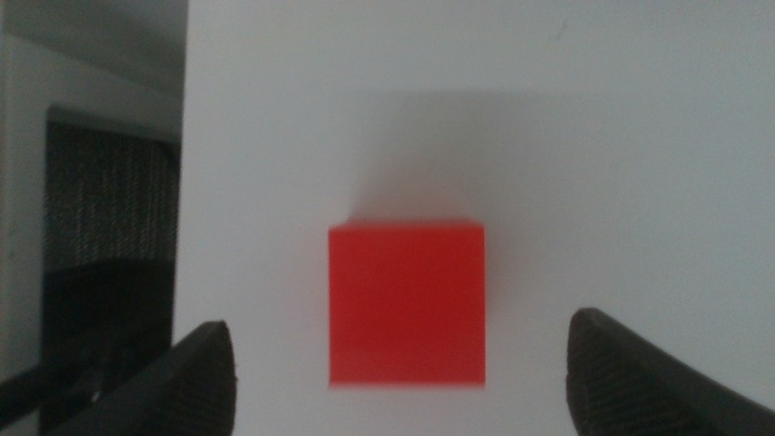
Operator: Which one's further back, the table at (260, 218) or the red cube?
Robot: The table.
Operator: will need to grip the red cube, how wide is it
I need it in inches. Roughly is fine. Say it as you would aloud.
Robot: Two inches.
Operator: Quick check: how far is the red cube at (407, 304) from the table, in inches? Roughly is fine. Say it as you would aloud.
Robot: Four inches.
